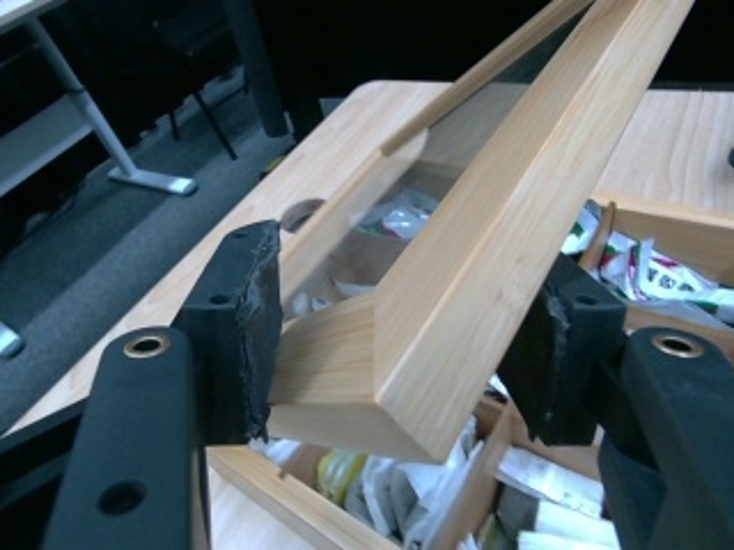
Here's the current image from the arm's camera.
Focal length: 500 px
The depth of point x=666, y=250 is 0.28 meters.
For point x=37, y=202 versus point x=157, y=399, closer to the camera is point x=157, y=399.
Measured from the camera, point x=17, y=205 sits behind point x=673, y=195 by 1.50 meters.
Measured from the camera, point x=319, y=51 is 1.46 meters away.
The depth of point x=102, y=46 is 1.96 meters.
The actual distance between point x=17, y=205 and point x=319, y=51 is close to 1.35 meters.
